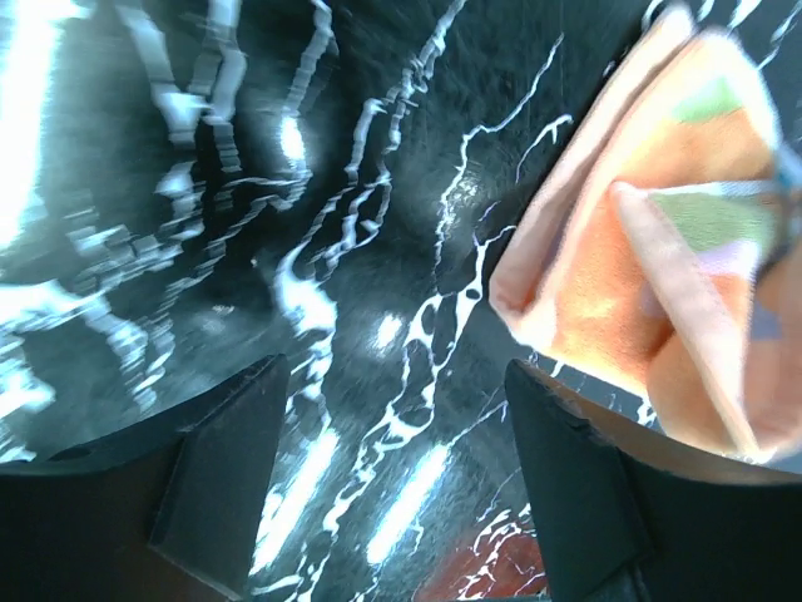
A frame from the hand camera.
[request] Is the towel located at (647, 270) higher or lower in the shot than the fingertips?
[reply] Higher.
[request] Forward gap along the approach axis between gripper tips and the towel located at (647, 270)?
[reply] Around 3.5 centimeters.
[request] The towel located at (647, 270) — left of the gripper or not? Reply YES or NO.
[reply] NO.
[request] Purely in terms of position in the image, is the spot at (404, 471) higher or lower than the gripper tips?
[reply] Lower.
